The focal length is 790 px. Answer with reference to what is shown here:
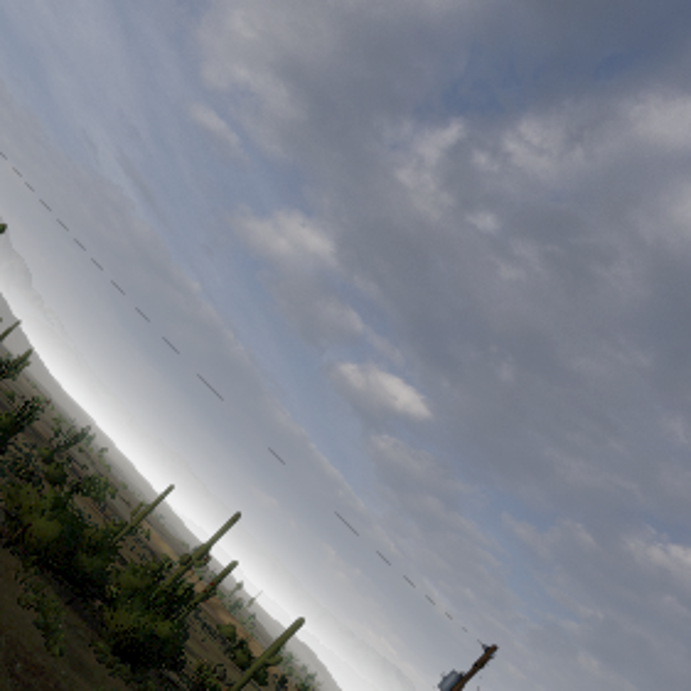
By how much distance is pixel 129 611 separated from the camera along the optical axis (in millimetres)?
20911

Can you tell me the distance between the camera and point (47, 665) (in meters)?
14.8

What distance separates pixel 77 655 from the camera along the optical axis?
1731 centimetres

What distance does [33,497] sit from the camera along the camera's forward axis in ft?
71.7

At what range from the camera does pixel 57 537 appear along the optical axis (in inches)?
795

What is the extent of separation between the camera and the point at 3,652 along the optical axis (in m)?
13.2
